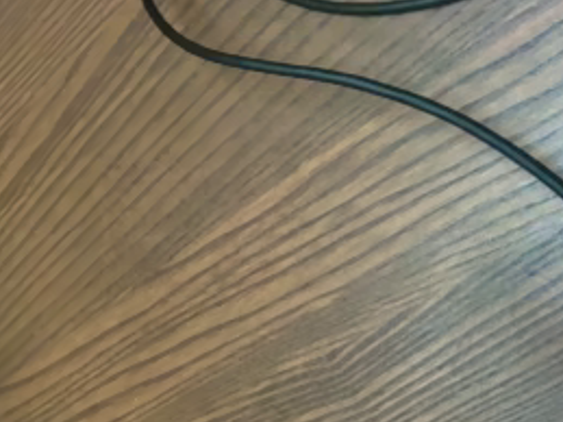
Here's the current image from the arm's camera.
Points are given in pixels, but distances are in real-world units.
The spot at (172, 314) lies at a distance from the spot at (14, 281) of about 111 millimeters.
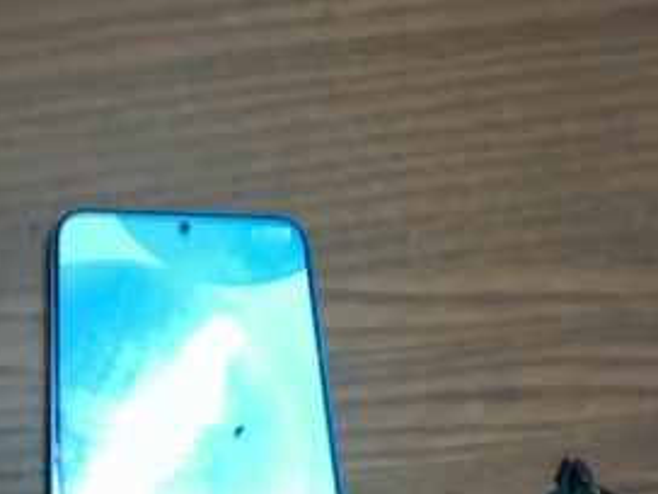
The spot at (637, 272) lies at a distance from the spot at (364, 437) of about 124 millimeters.
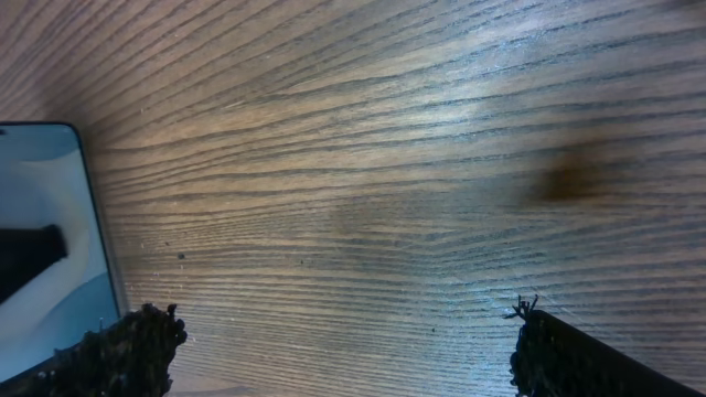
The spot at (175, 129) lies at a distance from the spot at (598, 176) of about 197 millimeters.
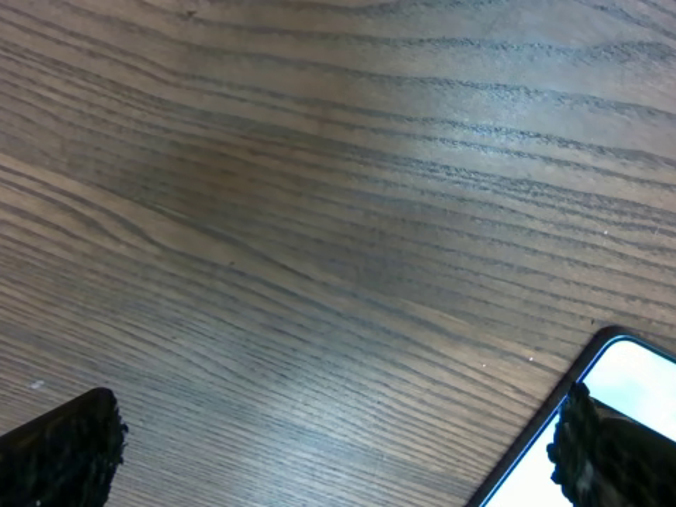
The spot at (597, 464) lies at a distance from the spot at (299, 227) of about 123 millimeters.
